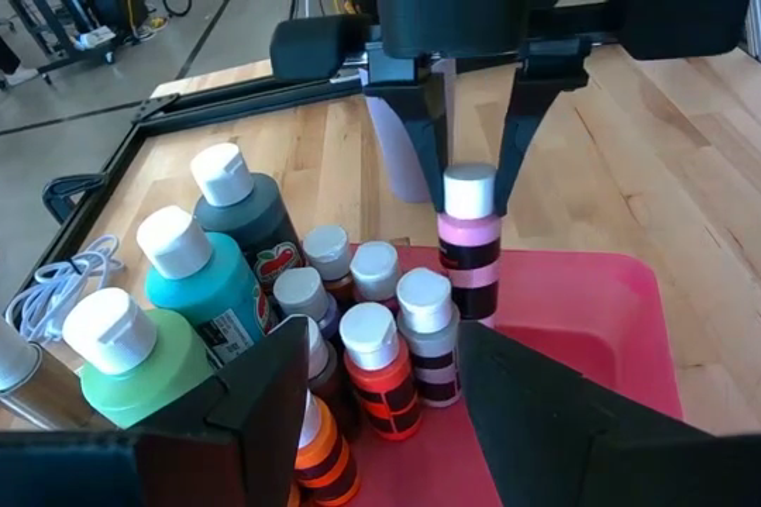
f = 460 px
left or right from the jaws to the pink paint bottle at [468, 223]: Right.
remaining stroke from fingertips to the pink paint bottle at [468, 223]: 5.1 inches.
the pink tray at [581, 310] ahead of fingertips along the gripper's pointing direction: 6.5 inches.
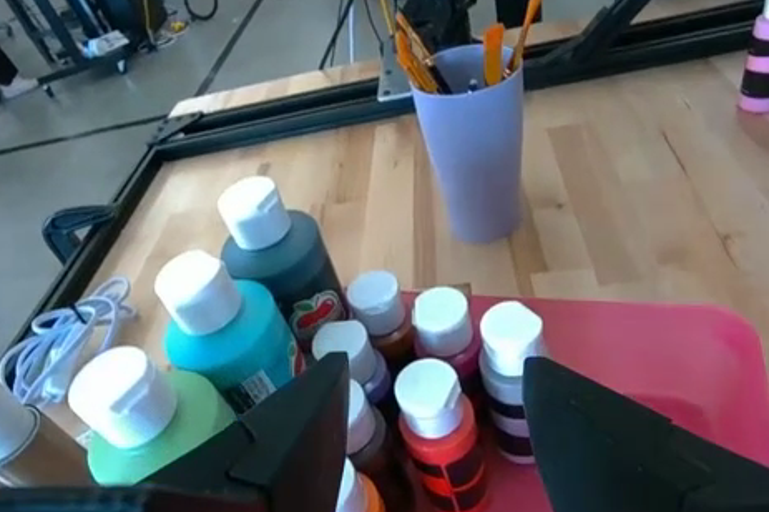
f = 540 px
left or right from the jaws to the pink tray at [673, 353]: Right.
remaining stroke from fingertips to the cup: 10.6 inches.
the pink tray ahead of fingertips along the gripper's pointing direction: 6.1 inches.
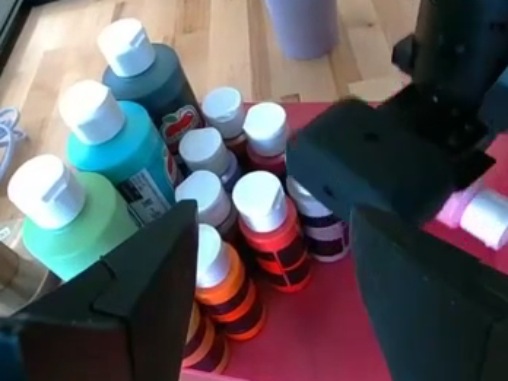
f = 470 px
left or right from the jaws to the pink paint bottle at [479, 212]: Right.
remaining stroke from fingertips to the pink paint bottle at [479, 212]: 4.9 inches.
